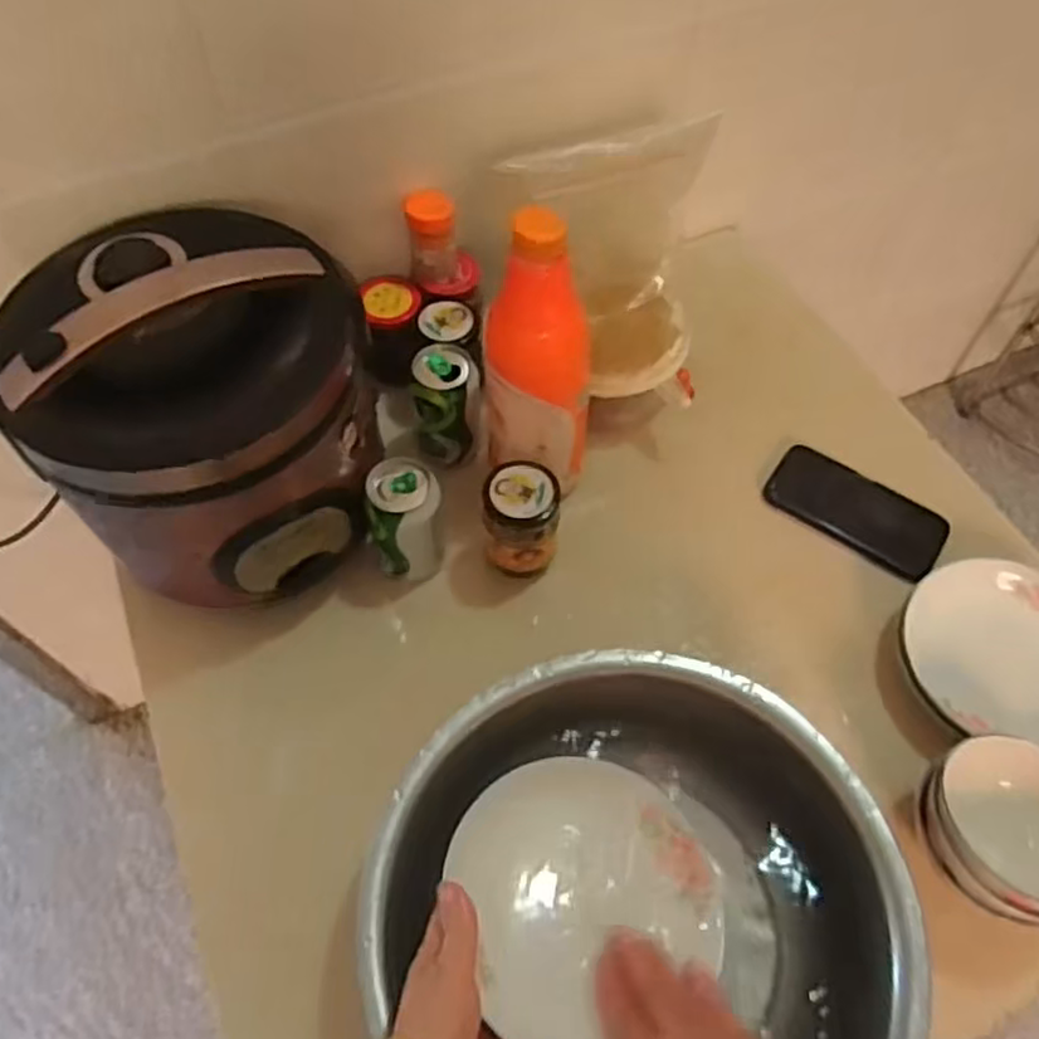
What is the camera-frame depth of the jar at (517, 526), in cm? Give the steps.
Edge pixels: (521, 461), (521, 578)
Actual span across the line of sight ~ 10.2 cm
Span in pixels = 578 - 461 = 117 px
Focal length ~ 820 px
Depth = focal length * actual span / span in pixels = 820 * 10.2 / 117 = 71.5 cm
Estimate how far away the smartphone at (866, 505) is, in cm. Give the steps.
Edge pixels: (775, 465), (939, 557)
Actual span across the line of sight ~ 17.6 cm
Span in pixels = sqrt((939 - 775)**2 + (557 - 465)**2) = 188 px
Depth = focal length * actual span / span in pixels = 820 * 17.6 / 188 = 76.8 cm
